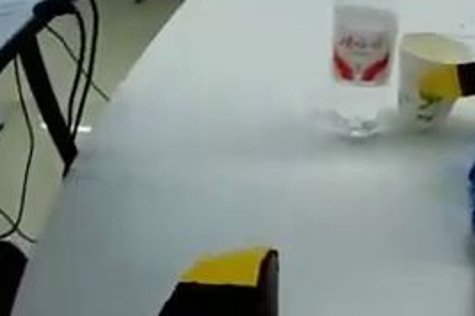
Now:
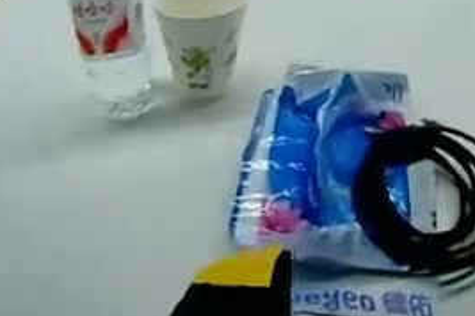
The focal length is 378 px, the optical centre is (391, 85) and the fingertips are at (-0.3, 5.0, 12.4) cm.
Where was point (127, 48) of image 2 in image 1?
[379, 79]
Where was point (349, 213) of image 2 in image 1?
out of view
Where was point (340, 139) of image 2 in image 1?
out of view
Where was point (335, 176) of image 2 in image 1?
out of view
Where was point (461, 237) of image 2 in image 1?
out of view
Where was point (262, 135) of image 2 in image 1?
out of view
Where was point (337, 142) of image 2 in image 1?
out of view
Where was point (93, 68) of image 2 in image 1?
[345, 91]
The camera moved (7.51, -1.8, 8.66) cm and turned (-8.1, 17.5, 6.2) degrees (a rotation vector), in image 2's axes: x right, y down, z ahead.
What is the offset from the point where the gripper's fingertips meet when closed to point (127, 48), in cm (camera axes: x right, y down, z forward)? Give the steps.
In image 1: (379, 79)
Lens distortion: too large to triangulate
Depth ≈ 21.3 cm
Right of the camera ≈ -18.2 cm
Down from the camera ≈ -2.5 cm
Offset = (right, down, depth) − fingertips = (-18.2, -2.5, 21.3) − (-0.3, 5.0, 12.4) = (-17.9, -7.5, 8.9) cm
Would closing now pinch that exact spot? no
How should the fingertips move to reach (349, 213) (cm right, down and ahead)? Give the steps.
In image 1: out of view, so can't triangulate
Depth ≈ 18.8 cm
Right of the camera ≈ -2.2 cm
Down from the camera ≈ 6.7 cm
Offset = (right, down, depth) − fingertips = (-2.2, 6.7, 18.8) − (-0.3, 5.0, 12.4) = (-1.9, 1.7, 6.4) cm
Would closing now pinch that exact spot? no
